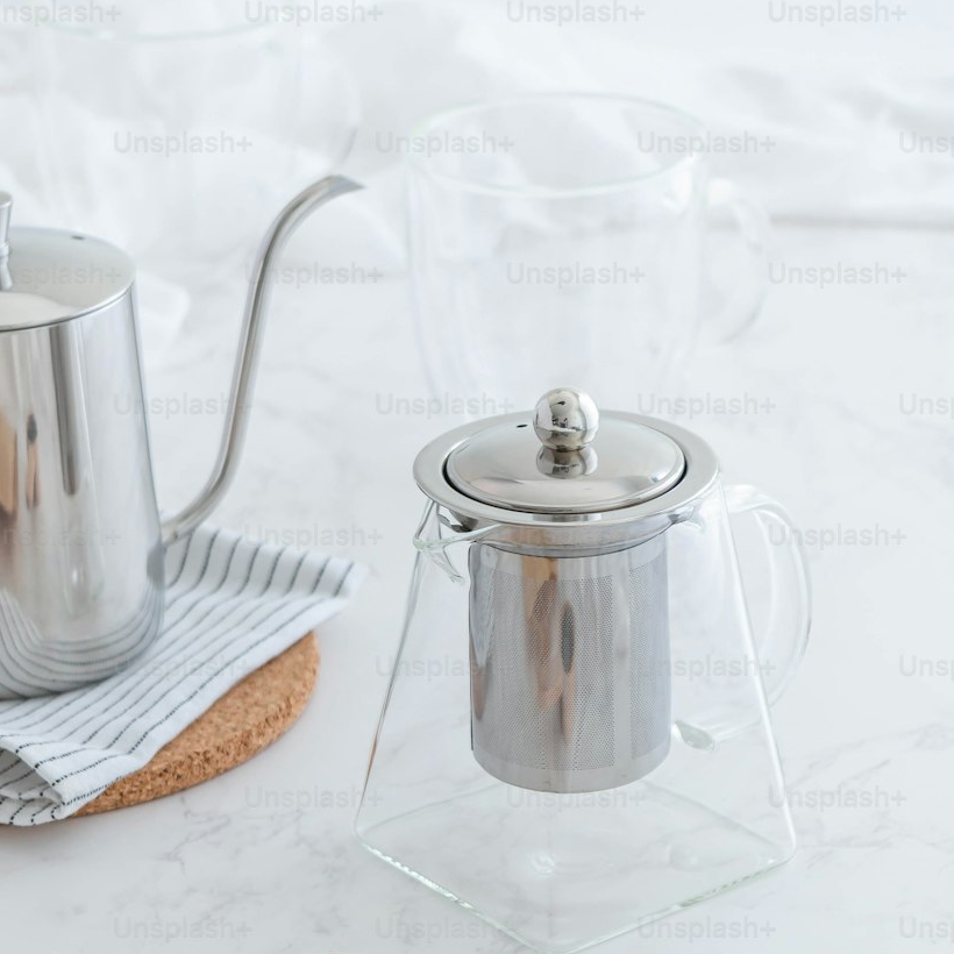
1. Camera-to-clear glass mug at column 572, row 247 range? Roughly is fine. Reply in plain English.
The clear glass mug at column 572, row 247 appears at a camera distance of 38 inches.
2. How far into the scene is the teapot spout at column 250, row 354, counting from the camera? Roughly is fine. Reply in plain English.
The teapot spout at column 250, row 354 lies at roughly 34 inches from the camera.
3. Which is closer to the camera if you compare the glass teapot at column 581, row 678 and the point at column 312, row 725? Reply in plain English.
Between the glass teapot at column 581, row 678 and the point at column 312, row 725, the one that comes first in depth is the glass teapot at column 581, row 678.
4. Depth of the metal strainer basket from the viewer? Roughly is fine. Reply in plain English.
Seen from the camera, the metal strainer basket lies at a depth of 28 inches.
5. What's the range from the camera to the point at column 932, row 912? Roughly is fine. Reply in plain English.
The camera sees the point at column 932, row 912 at a depth of 30 inches.
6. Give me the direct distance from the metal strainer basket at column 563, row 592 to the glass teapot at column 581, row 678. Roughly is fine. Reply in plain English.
The straight-line distance between the metal strainer basket at column 563, row 592 and the glass teapot at column 581, row 678 is 1 inch.
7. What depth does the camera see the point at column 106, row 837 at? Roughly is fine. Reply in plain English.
The range from the camera to the point at column 106, row 837 is 32 inches.
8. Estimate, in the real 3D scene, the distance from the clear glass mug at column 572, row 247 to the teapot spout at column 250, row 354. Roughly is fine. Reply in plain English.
A straight line from the clear glass mug at column 572, row 247 to the teapot spout at column 250, row 354 would be 6 inches long.
